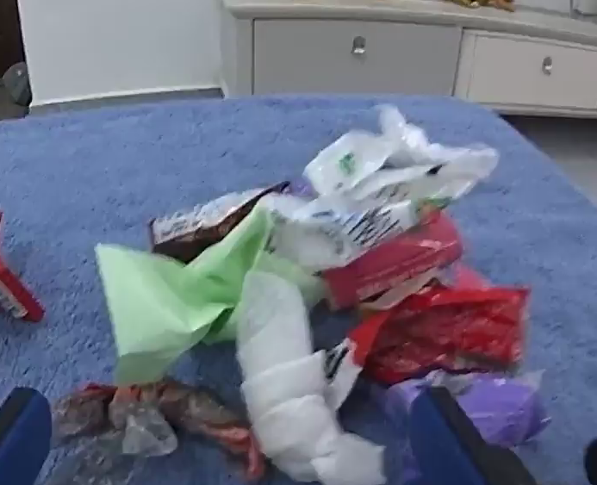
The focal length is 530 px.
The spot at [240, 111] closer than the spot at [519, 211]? no
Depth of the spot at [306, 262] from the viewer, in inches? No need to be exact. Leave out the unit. 9
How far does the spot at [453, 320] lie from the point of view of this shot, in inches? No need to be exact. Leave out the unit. 8
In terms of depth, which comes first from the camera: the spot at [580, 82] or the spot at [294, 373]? spot at [294, 373]
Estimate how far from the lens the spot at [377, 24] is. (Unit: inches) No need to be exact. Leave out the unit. 50
